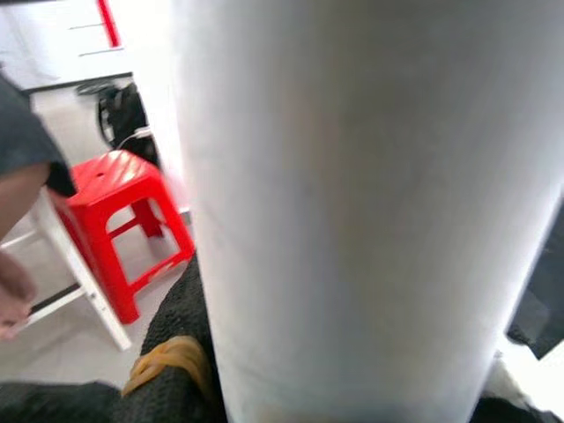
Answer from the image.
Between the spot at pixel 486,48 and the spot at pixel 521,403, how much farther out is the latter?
By about 2.2 cm.
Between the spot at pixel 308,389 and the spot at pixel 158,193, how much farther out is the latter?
By about 89.9 cm.
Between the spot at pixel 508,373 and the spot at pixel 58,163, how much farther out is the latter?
By about 54.7 cm.
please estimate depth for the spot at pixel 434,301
Depth: 5.4 cm.
